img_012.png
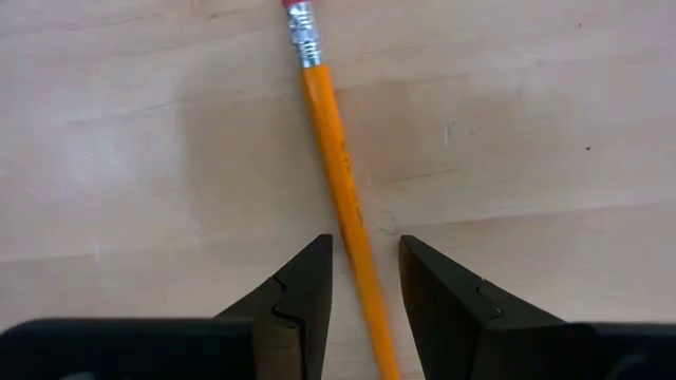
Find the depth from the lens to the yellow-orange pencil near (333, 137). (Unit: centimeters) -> around 9.5 centimeters
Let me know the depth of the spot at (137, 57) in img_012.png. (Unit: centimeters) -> around 9.2 centimeters
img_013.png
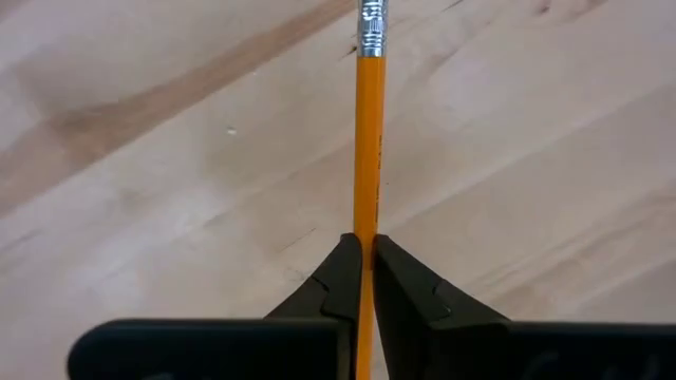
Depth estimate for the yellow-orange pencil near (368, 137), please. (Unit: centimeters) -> around 8.9 centimeters
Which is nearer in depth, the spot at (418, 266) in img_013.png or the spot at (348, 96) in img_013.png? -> the spot at (418, 266) in img_013.png
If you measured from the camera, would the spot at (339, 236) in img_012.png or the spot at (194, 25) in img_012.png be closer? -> the spot at (194, 25) in img_012.png
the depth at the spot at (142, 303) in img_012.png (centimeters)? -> around 12.5 centimeters
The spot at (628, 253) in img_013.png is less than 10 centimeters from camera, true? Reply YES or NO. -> NO
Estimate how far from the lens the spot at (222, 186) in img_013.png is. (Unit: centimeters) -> around 14.6 centimeters
